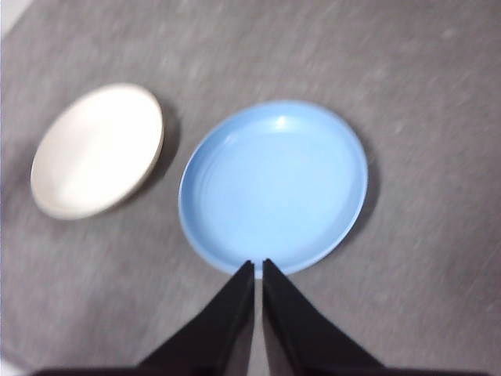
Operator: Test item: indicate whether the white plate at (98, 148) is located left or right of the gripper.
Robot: left
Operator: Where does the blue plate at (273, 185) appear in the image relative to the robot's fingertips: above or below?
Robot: above
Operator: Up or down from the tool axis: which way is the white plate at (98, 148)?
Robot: down
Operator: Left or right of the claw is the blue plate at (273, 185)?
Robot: right
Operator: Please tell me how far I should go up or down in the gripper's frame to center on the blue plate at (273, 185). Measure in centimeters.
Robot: 6.5 cm down
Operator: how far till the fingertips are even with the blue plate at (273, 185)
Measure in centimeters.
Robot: 25.3 cm
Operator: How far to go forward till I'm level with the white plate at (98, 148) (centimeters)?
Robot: 37.2 cm
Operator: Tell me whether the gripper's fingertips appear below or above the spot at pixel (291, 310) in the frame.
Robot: above
